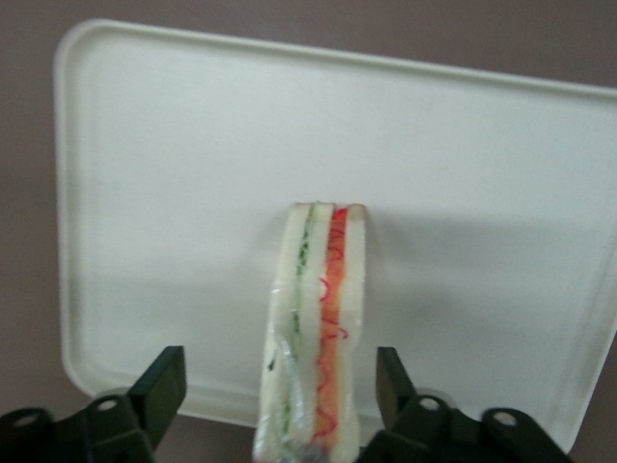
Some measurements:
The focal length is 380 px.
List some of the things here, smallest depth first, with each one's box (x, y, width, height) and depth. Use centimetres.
- wrapped sandwich: [254, 203, 111, 260], 17.0 cm
- white tray: [55, 21, 562, 428], 24.8 cm

